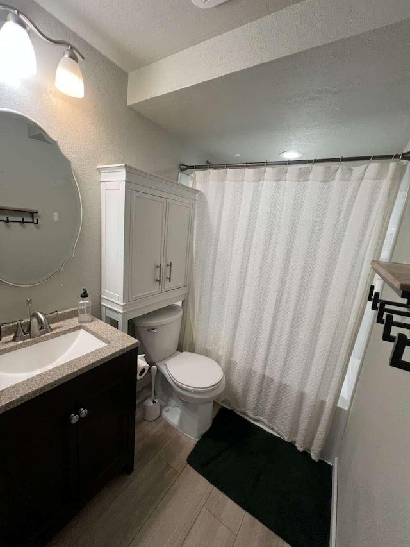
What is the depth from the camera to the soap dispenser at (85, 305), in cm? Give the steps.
Edges: (83, 288), (85, 322)
Actual size across the line of sight ≈ 19.9 cm
Apparent size = √((85 − 83)² + (322 − 288)²) = 34 px
Focal length ≈ 220 px
Depth = focal length × actual size ÷ apparent size = 220 × 19.9 ÷ 34 = 128.8 cm
